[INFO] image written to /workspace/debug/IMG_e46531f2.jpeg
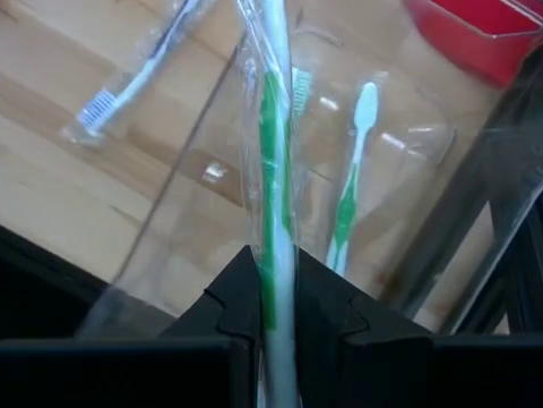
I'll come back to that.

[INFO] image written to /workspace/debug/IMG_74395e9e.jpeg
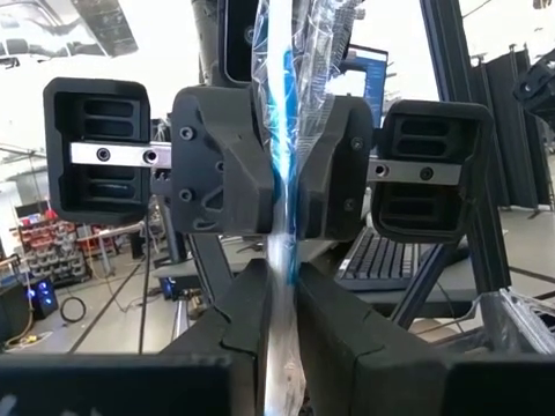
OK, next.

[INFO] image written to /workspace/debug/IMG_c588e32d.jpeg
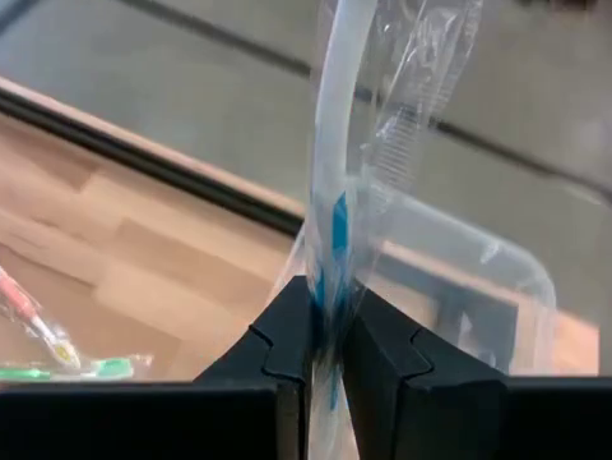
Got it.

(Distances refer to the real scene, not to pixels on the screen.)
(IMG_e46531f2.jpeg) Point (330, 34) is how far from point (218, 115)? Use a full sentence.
Going straight from point (218, 115) to point (330, 34) covers 9.4 cm.
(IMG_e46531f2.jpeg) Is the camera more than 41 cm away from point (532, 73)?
No.
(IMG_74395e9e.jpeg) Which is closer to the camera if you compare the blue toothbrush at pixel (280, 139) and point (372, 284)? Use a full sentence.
Looking at the blue toothbrush at pixel (280, 139) and point (372, 284), what sits nearer the lens is the blue toothbrush at pixel (280, 139).
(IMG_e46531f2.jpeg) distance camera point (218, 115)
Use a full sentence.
From the look of it, point (218, 115) is 25.3 cm from the camera.
